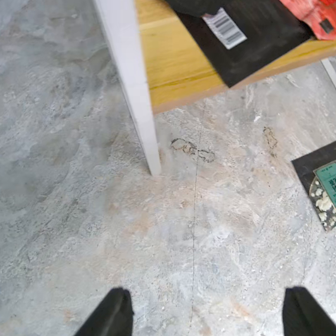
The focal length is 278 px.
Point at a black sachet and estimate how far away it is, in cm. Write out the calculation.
Position in the image: (249, 36)
Edges: (231, 1), (269, 64)
Apparent span = √((269 - 231)² + (64 - 1)²) = 74 px
Actual span ≈ 5.4 cm
Depth = focal length × actual span / apparent span = 278 × 5.4 / 74 = 20.3 cm
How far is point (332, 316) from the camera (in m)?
0.31
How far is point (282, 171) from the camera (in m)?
0.35
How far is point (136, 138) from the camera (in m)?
0.34
